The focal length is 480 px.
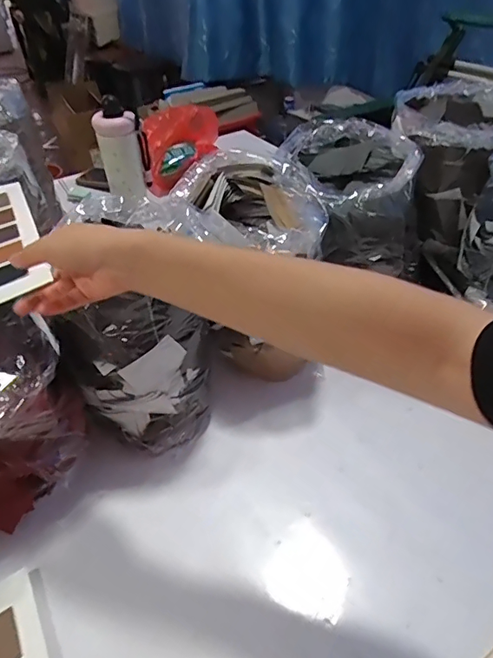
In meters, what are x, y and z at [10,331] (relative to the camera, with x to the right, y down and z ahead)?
(-0.229, 0.002, 0.470)

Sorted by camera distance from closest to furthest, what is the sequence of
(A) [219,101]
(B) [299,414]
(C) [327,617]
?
(C) [327,617] < (B) [299,414] < (A) [219,101]

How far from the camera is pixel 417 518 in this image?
0.510 metres

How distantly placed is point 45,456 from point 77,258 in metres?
0.232

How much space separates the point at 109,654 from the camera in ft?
1.389

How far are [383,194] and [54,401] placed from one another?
18.11 inches

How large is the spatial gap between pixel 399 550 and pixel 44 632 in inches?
13.54

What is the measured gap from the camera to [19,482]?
504 mm

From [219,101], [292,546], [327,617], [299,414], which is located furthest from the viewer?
[219,101]

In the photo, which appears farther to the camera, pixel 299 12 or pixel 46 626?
pixel 299 12

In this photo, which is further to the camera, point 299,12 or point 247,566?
point 299,12

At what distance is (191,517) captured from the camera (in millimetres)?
514

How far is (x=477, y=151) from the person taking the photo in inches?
25.73

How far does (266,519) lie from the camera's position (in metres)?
0.514

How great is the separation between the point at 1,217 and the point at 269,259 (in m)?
0.465

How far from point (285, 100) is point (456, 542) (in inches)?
101.65

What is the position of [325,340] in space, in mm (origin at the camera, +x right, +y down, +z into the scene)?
(51, 8, 315)

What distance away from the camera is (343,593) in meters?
0.455

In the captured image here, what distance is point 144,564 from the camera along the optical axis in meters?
0.481

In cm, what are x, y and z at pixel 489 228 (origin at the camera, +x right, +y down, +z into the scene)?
(29.9, -12.3, 59.6)

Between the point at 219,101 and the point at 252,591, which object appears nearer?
the point at 252,591

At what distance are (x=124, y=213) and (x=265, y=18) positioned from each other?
2305mm

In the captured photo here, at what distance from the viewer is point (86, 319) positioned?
1.593 ft
